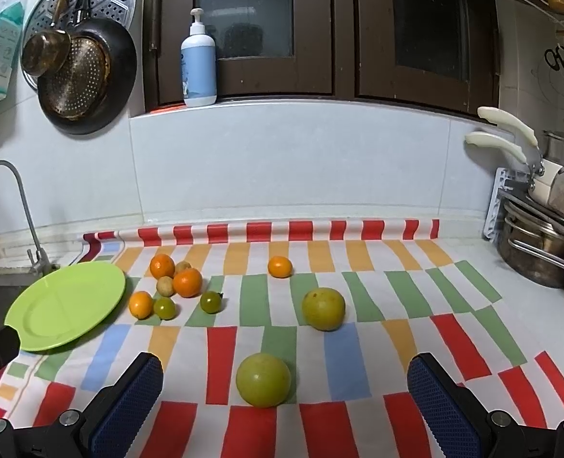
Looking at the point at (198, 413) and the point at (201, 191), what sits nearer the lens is the point at (198, 413).
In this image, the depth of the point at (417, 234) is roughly 54.8 cm.
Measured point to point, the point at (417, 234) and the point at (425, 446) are 43.4 cm apart.
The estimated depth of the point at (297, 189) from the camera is 53.4 cm.
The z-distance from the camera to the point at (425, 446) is 17.8 cm.
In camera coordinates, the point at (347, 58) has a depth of 49.8 cm.
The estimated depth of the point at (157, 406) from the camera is 22.5 cm.
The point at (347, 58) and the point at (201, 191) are 38.0 cm apart.
